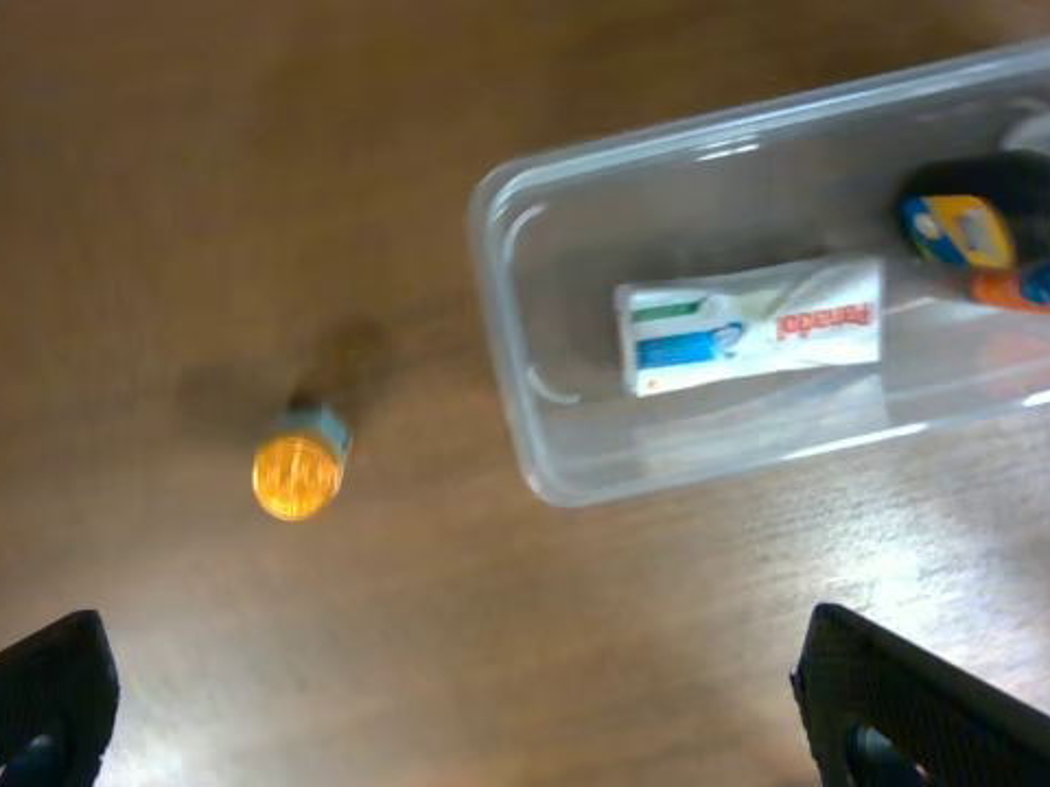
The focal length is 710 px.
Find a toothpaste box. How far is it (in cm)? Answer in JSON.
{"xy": [779, 318], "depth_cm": 32.6}
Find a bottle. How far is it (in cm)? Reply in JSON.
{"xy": [1002, 208], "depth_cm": 28.8}
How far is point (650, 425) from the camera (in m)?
0.375
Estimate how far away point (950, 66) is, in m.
0.257
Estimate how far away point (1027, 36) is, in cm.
33.9
